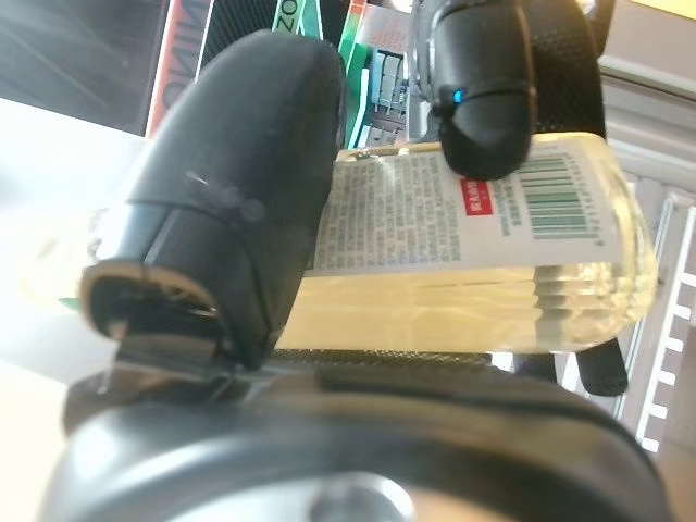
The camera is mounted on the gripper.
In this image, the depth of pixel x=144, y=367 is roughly 0.051 m.
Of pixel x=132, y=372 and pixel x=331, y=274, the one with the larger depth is pixel x=331, y=274.
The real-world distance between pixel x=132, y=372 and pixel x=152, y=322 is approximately 0.008 m.
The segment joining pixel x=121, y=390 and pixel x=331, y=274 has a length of 0.044 m.
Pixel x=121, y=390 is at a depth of 0.051 m.
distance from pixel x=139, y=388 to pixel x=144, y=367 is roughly 0.004 m
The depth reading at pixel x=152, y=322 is 0.053 m.
